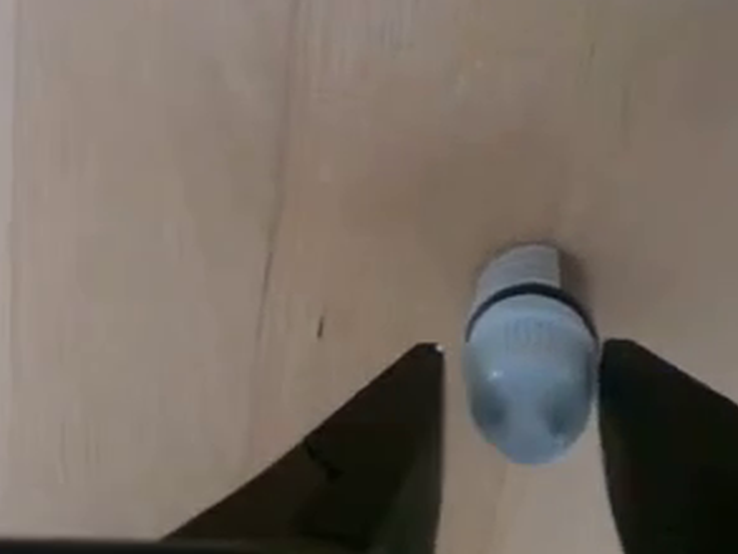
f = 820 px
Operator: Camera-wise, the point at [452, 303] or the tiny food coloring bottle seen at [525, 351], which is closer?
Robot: The tiny food coloring bottle seen at [525, 351].
